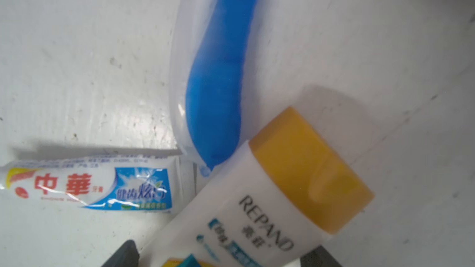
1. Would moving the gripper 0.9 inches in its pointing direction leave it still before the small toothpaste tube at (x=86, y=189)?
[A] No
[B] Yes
[A] No
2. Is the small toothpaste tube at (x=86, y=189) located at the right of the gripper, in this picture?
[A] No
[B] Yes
[A] No
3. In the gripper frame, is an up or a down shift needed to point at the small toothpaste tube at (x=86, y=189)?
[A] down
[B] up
[B] up
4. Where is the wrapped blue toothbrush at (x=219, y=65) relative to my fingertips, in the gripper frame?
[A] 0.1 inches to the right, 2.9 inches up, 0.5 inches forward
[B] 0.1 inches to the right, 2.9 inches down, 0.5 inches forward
[A] 0.1 inches to the right, 2.9 inches up, 0.5 inches forward
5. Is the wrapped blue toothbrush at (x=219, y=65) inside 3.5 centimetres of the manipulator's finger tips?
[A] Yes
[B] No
[B] No
